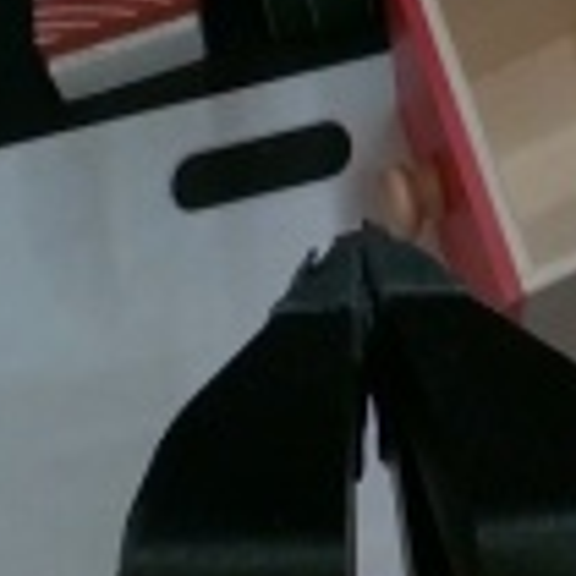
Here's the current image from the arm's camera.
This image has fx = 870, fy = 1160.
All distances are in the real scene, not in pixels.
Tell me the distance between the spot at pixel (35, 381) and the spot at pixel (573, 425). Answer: In the real scene, the spot at pixel (35, 381) and the spot at pixel (573, 425) are separated by 0.309 m, point to point.
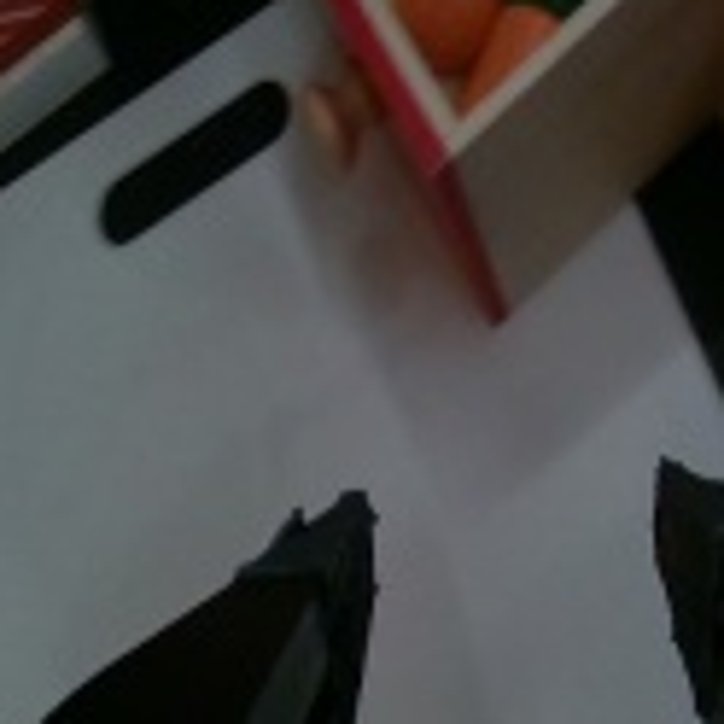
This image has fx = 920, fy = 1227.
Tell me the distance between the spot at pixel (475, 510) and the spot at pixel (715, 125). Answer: In the real scene, the spot at pixel (475, 510) and the spot at pixel (715, 125) are separated by 0.128 m, point to point.
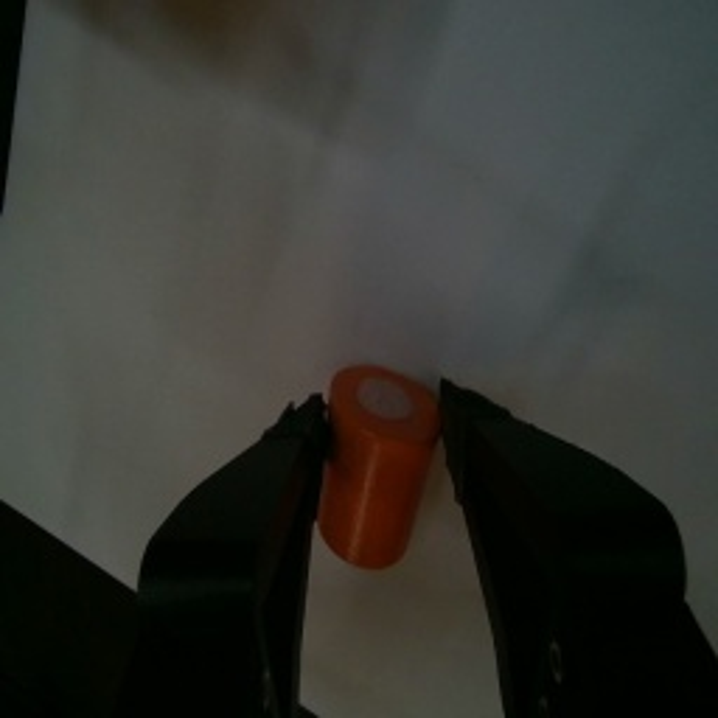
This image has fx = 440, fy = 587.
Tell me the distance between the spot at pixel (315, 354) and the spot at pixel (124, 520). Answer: In the real scene, the spot at pixel (315, 354) and the spot at pixel (124, 520) are separated by 0.111 m, point to point.
